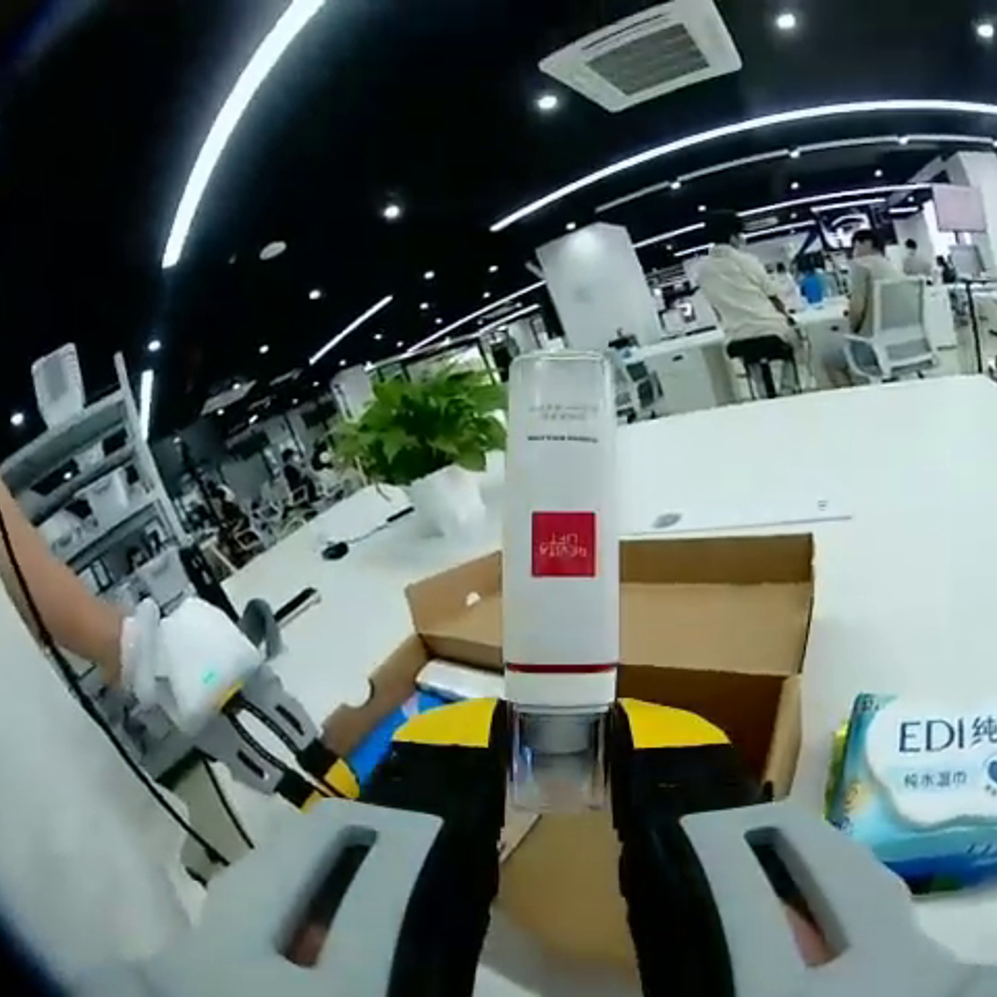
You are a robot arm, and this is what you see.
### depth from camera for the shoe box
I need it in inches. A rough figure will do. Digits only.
12

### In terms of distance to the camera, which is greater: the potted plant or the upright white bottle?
potted plant

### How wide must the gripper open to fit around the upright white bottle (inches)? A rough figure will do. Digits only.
1

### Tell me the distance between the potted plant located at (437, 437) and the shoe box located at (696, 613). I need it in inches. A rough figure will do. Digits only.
23

